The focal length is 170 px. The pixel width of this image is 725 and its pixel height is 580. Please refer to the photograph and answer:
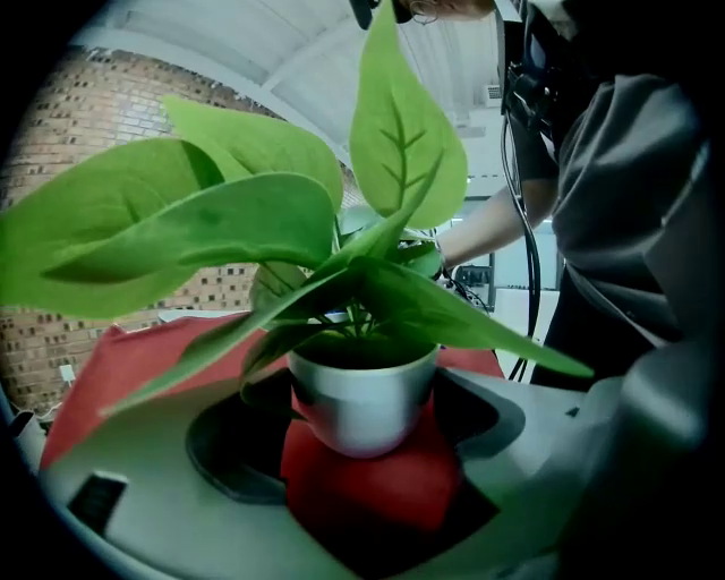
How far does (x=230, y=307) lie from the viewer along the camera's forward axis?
1325 mm

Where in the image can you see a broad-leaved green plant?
[259,228]

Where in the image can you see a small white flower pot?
[364, 400]
